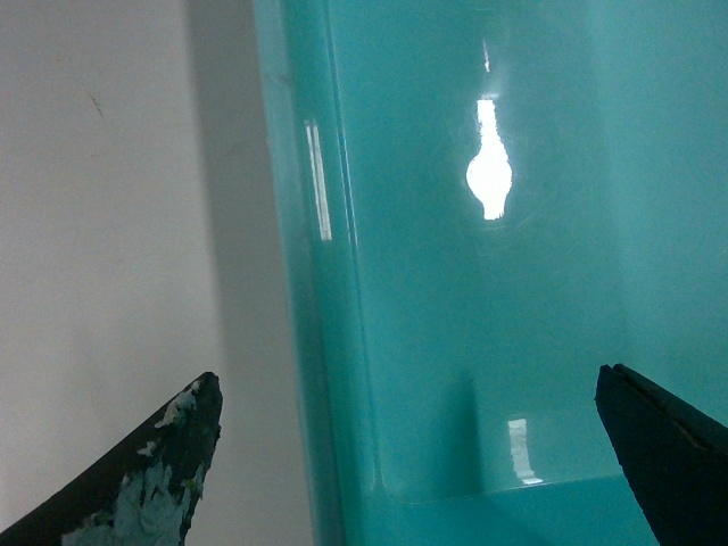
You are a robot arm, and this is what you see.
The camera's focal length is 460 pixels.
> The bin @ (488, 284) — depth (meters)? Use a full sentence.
In camera coordinates, the bin @ (488, 284) has a depth of 0.159 m.
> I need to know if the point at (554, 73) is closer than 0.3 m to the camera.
yes
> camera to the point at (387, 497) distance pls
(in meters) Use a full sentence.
From where the picture was taken, the point at (387, 497) is about 0.155 m away.
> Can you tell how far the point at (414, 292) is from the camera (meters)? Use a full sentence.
The point at (414, 292) is at a depth of 0.157 m.
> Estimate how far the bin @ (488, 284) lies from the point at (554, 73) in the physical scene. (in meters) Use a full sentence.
The distance from the point at (554, 73) to the bin @ (488, 284) is 0.081 m.
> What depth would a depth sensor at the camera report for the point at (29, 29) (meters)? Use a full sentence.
The z-distance from the camera to the point at (29, 29) is 0.158 m.
